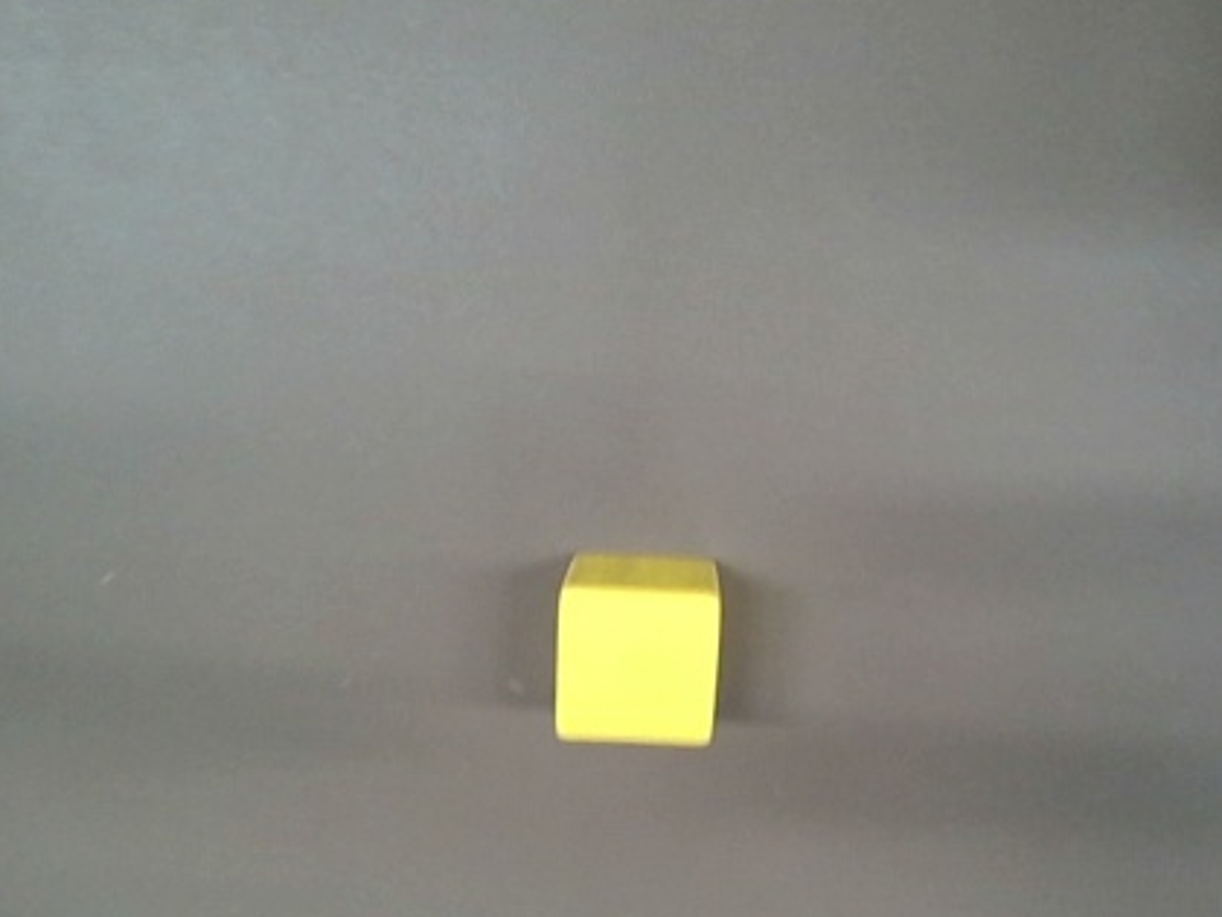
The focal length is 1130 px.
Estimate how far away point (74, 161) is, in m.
0.361
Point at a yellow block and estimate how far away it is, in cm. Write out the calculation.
Location: (644, 615)
Edges: (634, 744), (642, 558)
Apparent size = √((642 - 634)² + (744 - 558)²) = 186 px
Physical size ≈ 6.2 cm
Distance from the camera = focal length · physical size / apparent size = 1130 · 6.2 / 186 = 37.7 cm
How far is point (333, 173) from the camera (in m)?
0.360
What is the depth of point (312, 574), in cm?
39.6
